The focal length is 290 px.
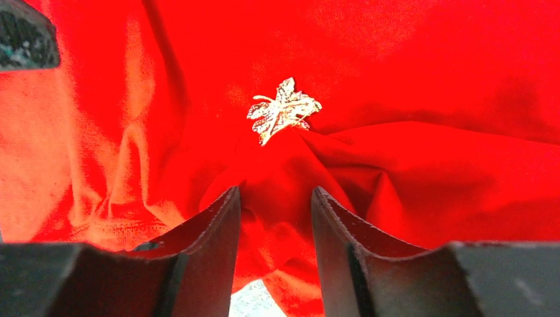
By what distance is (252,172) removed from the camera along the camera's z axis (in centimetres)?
15.0

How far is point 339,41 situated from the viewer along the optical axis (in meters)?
0.144

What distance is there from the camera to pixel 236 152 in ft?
0.541

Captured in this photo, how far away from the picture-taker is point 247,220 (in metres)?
0.149

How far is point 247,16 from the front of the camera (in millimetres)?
146

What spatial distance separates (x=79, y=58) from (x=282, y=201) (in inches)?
5.12

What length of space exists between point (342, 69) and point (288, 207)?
76 millimetres

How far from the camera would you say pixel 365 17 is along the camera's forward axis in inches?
5.48

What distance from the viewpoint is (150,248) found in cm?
7.1

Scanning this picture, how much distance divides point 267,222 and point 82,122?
0.119 meters

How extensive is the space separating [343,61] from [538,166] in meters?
0.102

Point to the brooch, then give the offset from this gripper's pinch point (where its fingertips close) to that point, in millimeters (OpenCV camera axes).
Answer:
[284,109], offset (5, -44, 6)

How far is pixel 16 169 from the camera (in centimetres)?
20.1

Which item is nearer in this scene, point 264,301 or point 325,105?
point 325,105

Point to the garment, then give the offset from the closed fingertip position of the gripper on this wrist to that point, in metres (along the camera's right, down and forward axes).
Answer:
(429, 165), offset (0.077, -0.014, -0.008)

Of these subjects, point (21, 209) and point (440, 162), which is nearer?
point (440, 162)

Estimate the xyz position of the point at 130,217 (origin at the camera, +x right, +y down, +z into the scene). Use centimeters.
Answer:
(-8.5, 3.3, 16.3)

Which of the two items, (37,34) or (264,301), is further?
(264,301)

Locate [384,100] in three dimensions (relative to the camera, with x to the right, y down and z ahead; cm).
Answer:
(5.5, -3.1, 14.9)
